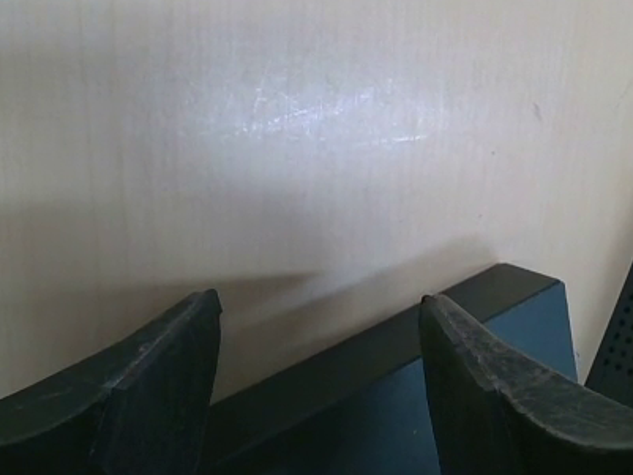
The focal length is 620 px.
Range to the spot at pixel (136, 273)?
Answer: 14.2 centimeters
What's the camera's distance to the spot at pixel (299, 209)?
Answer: 15.6 centimeters
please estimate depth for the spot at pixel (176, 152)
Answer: 14.1 centimeters
